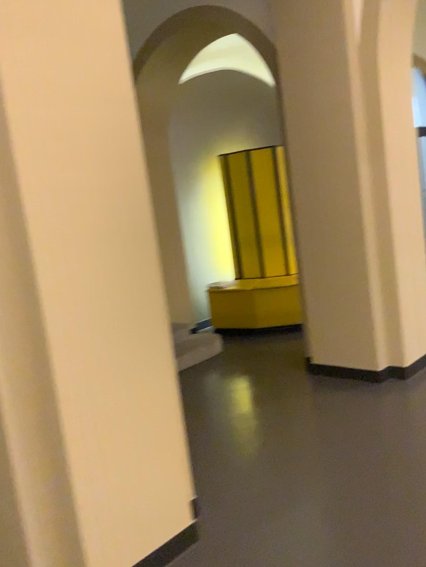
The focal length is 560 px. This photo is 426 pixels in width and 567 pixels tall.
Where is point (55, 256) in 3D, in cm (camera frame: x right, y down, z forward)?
(-55, -9, 194)

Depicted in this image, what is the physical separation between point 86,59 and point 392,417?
261 cm

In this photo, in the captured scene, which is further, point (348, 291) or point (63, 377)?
point (348, 291)

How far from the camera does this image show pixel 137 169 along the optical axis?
220 centimetres

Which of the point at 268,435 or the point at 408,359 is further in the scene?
the point at 408,359

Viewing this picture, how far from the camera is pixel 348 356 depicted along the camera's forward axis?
417cm

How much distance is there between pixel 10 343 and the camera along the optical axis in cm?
196

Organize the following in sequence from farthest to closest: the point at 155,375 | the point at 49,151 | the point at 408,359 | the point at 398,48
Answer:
the point at 408,359, the point at 398,48, the point at 155,375, the point at 49,151

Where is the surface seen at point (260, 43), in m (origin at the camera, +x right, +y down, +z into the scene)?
(0.37, -1.88, 4.36)

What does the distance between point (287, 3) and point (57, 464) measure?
3378 millimetres

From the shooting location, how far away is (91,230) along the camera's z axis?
204 cm

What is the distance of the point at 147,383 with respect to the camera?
224cm

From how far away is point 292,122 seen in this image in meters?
4.05

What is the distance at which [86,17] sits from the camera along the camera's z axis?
2016 millimetres

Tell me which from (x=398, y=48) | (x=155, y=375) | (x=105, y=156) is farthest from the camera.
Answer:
(x=398, y=48)

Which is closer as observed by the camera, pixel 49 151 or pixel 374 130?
pixel 49 151

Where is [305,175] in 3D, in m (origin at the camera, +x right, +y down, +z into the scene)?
(0.67, -0.79, 4.08)

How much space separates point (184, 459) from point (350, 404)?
1641 mm

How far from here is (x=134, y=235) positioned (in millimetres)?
2194

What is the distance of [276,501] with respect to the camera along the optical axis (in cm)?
265

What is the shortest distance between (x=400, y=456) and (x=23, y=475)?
1.88m

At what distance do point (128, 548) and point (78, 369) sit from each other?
0.73 metres

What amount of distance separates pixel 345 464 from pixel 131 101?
2.05m
